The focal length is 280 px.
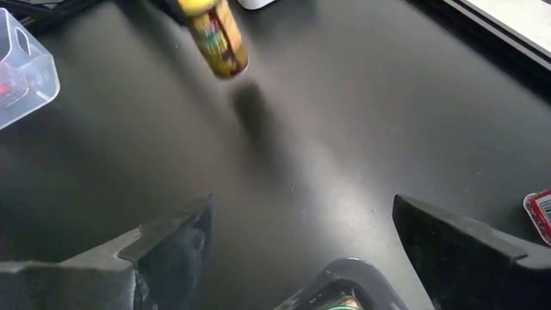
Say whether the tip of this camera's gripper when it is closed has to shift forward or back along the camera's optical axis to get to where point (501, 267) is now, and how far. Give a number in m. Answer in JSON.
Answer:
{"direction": "back", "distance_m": 0.048}

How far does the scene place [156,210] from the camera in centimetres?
31.6

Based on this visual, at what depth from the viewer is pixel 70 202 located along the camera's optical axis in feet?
1.122

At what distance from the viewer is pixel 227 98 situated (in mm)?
368

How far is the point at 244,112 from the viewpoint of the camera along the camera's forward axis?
353 mm

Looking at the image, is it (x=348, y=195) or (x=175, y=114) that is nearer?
(x=348, y=195)

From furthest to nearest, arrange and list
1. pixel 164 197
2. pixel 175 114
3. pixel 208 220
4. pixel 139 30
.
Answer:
1. pixel 139 30
2. pixel 175 114
3. pixel 164 197
4. pixel 208 220

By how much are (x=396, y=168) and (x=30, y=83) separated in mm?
506

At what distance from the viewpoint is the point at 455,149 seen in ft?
0.929

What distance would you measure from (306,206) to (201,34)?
0.200m

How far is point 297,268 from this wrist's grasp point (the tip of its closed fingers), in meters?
0.176

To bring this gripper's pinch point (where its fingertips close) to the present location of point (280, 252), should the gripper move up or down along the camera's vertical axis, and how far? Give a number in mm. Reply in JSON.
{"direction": "down", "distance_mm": 75}

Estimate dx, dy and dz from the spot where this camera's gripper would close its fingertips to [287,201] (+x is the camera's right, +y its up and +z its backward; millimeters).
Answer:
(-2, -29, -183)

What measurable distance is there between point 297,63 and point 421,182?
0.214 m

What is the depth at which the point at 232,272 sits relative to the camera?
0.272 m

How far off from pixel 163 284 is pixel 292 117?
0.282m

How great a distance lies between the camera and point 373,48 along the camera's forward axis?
1.179ft

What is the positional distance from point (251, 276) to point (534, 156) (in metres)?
0.295

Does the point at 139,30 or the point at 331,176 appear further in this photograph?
the point at 139,30

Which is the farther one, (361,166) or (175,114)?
(175,114)

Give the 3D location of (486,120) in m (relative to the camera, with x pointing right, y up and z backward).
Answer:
(0.218, 0.038, -0.290)

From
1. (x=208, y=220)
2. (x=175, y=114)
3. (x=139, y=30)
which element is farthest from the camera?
(x=139, y=30)

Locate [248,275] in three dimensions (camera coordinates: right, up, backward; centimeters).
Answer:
(-3.0, -11.4, -26.8)

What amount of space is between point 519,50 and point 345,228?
278 mm

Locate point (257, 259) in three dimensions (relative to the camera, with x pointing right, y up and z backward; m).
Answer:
(-0.021, -0.101, -0.273)

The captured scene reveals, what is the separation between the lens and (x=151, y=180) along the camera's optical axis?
0.334 meters

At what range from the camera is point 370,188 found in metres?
0.283
